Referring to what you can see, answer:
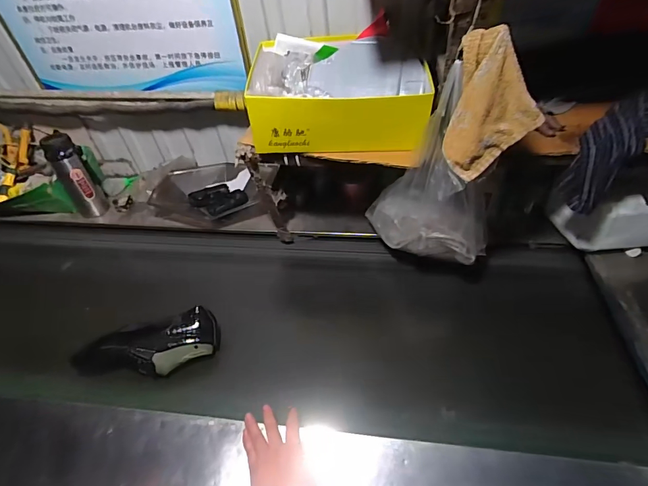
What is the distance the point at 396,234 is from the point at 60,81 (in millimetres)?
956

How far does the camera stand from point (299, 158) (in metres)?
0.775

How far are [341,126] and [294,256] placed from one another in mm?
405

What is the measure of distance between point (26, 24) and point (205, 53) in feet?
1.431

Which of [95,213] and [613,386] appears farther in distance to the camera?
[95,213]

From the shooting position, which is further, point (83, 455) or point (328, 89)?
point (328, 89)

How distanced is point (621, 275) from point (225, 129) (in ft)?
3.429

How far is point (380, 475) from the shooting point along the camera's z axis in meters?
0.581

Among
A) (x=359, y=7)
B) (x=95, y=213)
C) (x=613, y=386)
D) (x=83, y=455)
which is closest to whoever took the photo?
(x=83, y=455)

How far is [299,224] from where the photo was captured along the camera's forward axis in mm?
1008

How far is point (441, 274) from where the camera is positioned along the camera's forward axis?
91.8 cm

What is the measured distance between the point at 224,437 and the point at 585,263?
2.810ft

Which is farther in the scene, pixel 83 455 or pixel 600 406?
pixel 600 406

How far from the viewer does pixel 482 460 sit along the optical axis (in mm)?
582

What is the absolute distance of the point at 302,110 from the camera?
71.0 cm

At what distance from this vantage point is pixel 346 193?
102.9cm

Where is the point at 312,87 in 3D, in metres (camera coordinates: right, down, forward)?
(-0.023, -0.311, 0.769)

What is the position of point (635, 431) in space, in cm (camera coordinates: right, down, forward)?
(53.4, 32.3, 65.6)

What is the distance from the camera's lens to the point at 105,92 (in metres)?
1.020

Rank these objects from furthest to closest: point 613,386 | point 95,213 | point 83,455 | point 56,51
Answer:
point 95,213 > point 56,51 > point 613,386 > point 83,455

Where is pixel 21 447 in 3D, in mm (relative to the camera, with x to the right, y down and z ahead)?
(-510, 344, 653)

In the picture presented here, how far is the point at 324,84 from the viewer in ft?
2.505

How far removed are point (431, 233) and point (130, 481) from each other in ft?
2.161
